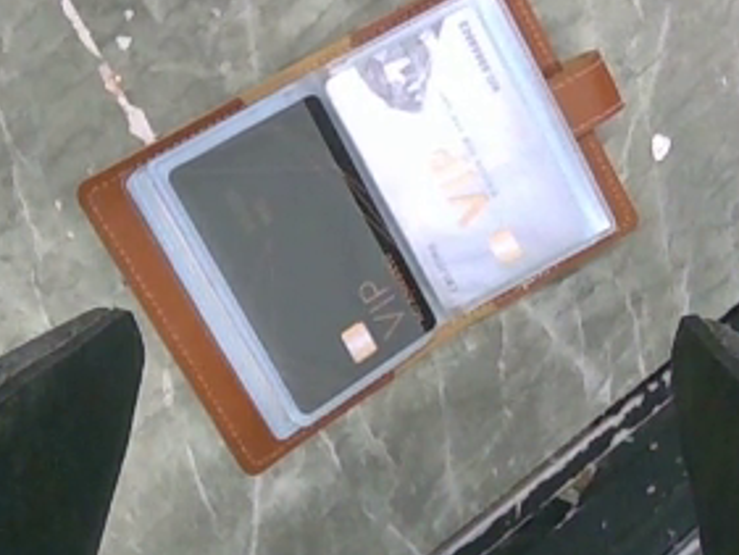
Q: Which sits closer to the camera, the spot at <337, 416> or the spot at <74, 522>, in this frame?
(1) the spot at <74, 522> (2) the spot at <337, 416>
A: (1)
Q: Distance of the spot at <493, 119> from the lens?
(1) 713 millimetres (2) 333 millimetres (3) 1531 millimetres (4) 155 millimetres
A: (2)
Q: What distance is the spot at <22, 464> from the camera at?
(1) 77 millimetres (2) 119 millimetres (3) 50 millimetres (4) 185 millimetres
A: (2)
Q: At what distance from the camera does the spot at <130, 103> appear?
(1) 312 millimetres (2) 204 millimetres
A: (1)
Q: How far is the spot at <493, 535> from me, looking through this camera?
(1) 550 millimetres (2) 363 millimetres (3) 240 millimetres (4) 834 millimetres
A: (2)
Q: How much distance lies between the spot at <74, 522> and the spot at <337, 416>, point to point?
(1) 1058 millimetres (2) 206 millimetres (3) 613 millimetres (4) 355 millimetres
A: (2)
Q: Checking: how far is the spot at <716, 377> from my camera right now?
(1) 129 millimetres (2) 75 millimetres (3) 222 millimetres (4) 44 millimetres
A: (1)
